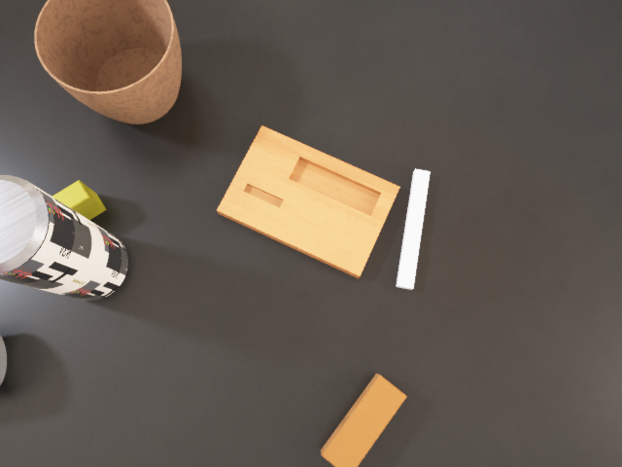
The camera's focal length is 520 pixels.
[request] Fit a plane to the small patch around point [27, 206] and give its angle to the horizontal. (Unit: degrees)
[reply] 0 deg.
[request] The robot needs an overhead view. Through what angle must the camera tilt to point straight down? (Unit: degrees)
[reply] 13 deg.
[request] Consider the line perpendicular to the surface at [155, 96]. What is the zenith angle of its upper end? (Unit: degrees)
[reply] 82 deg.
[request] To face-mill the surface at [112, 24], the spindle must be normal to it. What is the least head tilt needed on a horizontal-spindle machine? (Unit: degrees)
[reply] 13 deg.
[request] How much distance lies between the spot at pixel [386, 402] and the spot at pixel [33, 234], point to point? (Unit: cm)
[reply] 24cm.
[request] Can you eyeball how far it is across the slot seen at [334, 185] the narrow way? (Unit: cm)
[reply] 2cm.
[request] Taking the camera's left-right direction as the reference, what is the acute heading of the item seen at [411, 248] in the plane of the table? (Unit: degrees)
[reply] 79 deg.
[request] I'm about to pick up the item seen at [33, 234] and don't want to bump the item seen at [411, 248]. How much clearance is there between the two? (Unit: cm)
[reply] 20cm.
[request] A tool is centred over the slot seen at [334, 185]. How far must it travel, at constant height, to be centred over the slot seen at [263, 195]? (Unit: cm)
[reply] 6cm.
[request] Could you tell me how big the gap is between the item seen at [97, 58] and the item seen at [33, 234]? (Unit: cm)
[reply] 8cm.
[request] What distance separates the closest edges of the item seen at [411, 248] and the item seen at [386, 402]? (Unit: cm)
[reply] 7cm.
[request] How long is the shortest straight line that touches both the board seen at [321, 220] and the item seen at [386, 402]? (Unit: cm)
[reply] 7cm.
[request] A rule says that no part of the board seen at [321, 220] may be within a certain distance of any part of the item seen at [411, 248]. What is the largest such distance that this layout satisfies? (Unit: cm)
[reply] 1cm.
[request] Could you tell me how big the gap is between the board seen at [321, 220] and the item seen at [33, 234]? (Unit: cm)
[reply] 7cm.
